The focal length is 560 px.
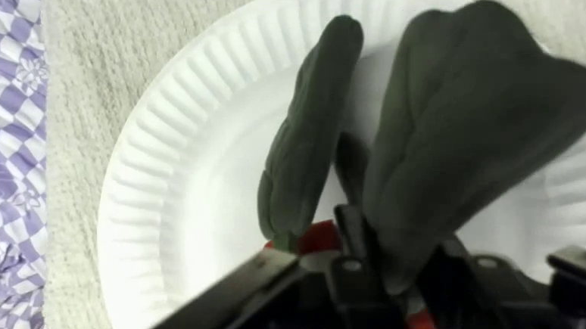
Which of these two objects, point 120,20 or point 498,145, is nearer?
point 498,145

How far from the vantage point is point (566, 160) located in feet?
0.71

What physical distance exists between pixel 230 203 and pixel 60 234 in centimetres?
8.5

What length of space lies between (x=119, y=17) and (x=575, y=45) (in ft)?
0.63

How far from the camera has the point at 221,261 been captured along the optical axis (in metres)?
0.25

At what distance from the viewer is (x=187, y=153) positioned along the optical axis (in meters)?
0.25

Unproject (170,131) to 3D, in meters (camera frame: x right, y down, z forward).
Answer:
(-0.055, -0.014, 0.250)

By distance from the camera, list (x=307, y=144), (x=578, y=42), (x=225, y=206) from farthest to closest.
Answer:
(x=225, y=206), (x=578, y=42), (x=307, y=144)

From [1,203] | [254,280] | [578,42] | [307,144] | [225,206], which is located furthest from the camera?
[1,203]

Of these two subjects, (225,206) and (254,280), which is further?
(225,206)

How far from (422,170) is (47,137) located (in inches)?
7.73

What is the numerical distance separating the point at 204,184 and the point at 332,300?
0.15 m

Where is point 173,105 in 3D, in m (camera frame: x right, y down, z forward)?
(-0.053, -0.026, 0.249)

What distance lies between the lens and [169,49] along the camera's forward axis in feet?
0.83

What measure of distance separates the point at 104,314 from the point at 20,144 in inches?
5.40

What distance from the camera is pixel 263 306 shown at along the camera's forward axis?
4.26 inches

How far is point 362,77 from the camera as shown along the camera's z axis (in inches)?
9.17

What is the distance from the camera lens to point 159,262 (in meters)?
0.26

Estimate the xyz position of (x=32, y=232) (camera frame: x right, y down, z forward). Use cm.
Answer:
(-16.4, 4.3, 35.0)

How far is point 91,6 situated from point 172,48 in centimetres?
4.3

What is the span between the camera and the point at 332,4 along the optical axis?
9.20 inches

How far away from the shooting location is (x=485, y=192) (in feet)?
0.46

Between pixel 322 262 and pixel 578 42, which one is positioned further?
pixel 578 42
